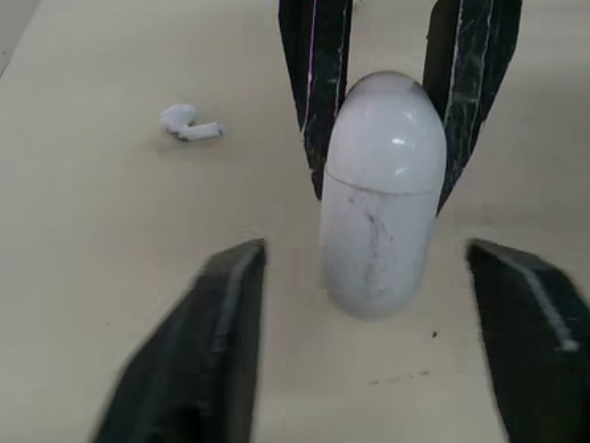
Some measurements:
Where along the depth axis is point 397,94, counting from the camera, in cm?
8.9 cm.

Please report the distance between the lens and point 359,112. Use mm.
88 mm.

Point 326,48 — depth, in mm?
103 mm.

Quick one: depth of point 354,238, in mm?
92 mm.

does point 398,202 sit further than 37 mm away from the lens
Yes.

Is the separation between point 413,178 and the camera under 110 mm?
Yes.

